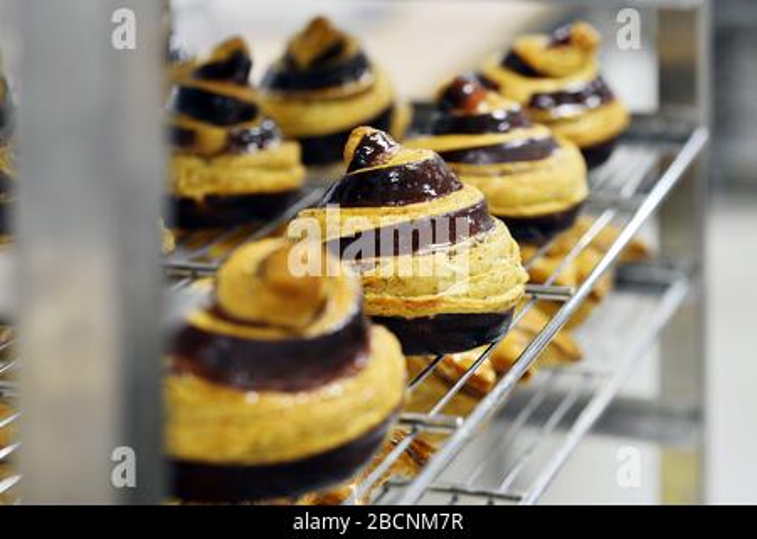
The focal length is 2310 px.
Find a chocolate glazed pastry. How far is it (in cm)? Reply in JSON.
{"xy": [280, 381], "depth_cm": 73.7}
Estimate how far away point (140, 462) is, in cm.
64.8
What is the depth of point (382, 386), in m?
0.765
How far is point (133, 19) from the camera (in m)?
0.643
